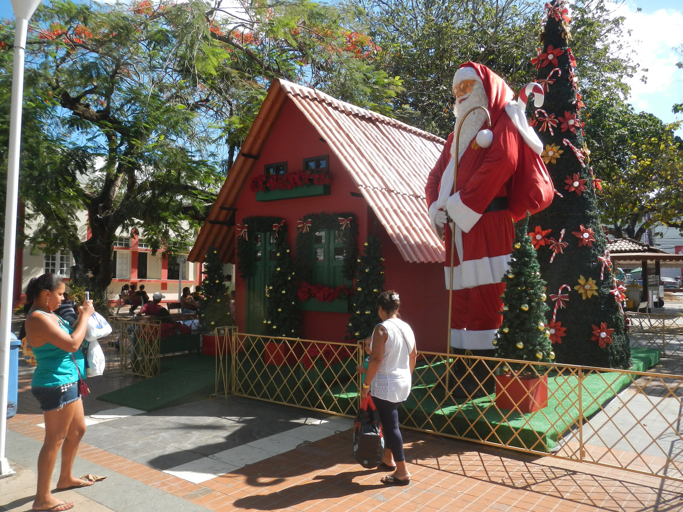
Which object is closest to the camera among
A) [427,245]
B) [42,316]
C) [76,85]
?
[42,316]

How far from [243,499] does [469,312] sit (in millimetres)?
4114

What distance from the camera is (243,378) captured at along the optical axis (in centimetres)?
943

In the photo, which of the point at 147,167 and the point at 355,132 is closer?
the point at 355,132

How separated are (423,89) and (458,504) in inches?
777

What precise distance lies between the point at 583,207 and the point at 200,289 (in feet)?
27.0

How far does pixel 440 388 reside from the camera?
317 inches

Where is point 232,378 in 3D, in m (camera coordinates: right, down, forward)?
(-1.85, 2.07, 9.08)

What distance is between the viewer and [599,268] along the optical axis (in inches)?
383

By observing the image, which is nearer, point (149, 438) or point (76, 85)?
point (149, 438)

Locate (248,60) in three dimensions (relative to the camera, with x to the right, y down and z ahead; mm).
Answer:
(-3121, -6552, 17969)

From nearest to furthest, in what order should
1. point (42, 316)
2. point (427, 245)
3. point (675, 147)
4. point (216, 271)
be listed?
point (42, 316) → point (427, 245) → point (216, 271) → point (675, 147)

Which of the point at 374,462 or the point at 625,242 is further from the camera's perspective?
the point at 625,242

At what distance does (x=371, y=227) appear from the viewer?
9.63 metres

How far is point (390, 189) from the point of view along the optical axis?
986 centimetres

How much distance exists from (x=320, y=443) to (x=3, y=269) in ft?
13.0

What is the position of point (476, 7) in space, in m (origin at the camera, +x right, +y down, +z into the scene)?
(5.43, -9.97, 21.50)

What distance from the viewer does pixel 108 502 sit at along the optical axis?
4879mm

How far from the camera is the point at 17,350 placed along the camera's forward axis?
6676mm

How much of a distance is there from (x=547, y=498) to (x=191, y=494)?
3.32 m

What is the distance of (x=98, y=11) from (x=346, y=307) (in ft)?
38.1

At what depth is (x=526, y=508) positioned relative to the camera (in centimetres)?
473

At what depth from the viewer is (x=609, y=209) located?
2309cm
